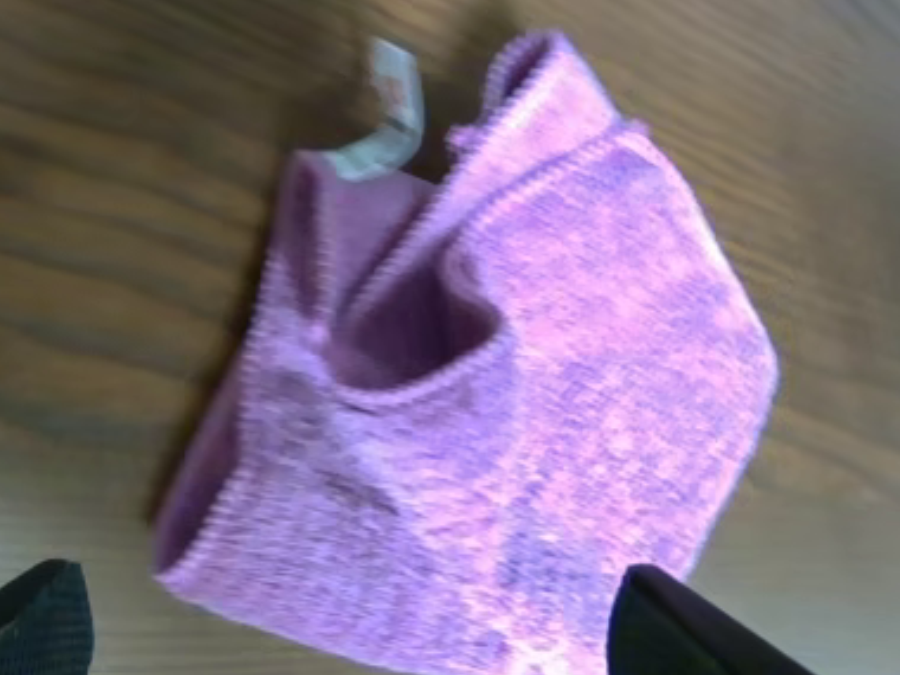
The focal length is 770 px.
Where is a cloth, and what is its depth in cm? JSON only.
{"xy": [474, 441], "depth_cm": 16.7}
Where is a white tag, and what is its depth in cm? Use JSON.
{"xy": [380, 152], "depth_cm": 18.2}
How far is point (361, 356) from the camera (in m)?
0.176
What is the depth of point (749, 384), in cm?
22.8
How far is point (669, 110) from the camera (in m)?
0.259
